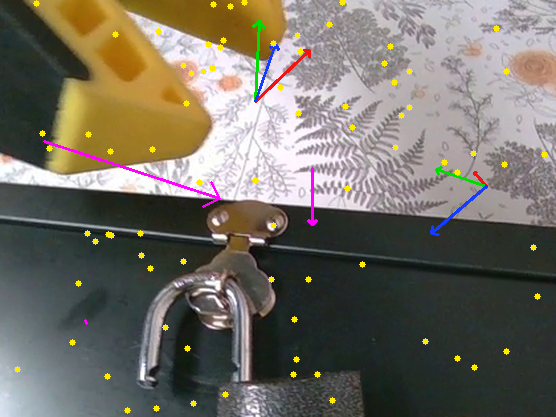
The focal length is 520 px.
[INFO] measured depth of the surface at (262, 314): 126 mm
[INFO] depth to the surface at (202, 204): 150 mm
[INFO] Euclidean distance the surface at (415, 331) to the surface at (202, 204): 69 mm
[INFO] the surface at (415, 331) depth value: 120 mm
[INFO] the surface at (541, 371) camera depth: 111 mm
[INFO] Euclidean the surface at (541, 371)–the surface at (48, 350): 121 mm
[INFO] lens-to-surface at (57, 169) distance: 129 mm
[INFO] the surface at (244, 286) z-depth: 127 mm
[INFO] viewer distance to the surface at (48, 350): 133 mm
